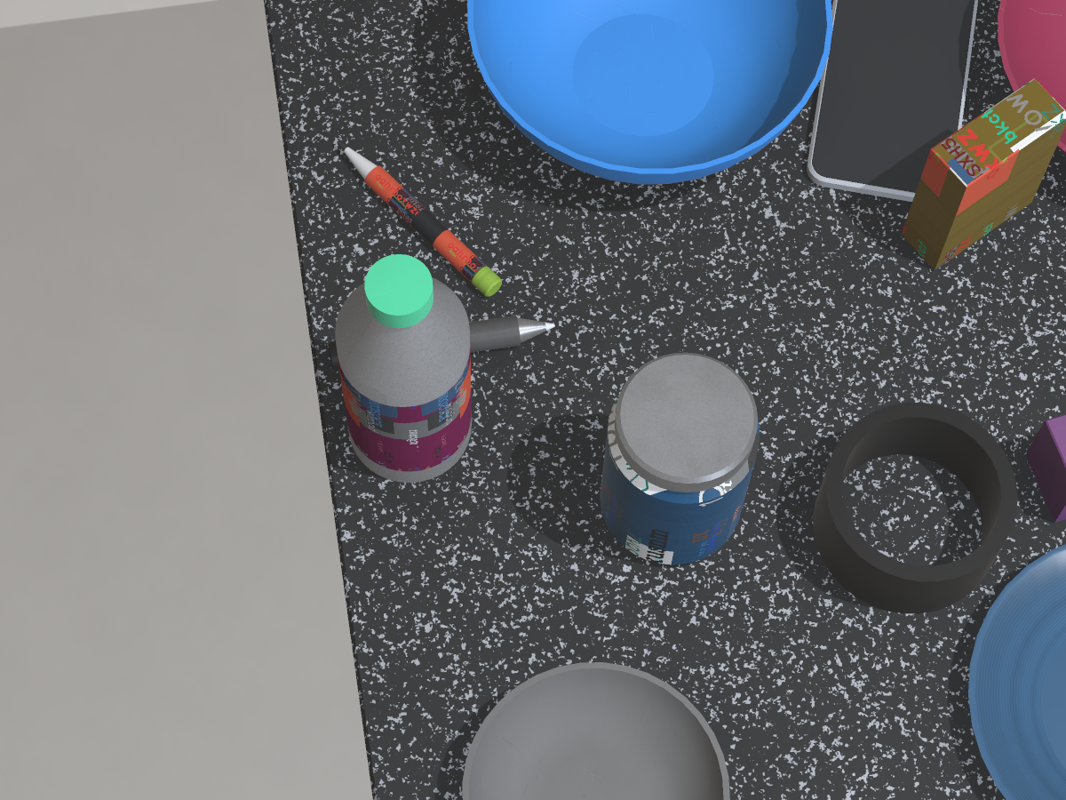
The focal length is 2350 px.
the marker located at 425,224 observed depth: 121 cm
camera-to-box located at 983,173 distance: 114 cm
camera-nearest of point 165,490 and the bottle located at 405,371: The bottle located at 405,371
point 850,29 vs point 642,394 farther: Point 850,29
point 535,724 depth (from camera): 111 cm
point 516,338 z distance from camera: 119 cm
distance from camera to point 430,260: 122 cm
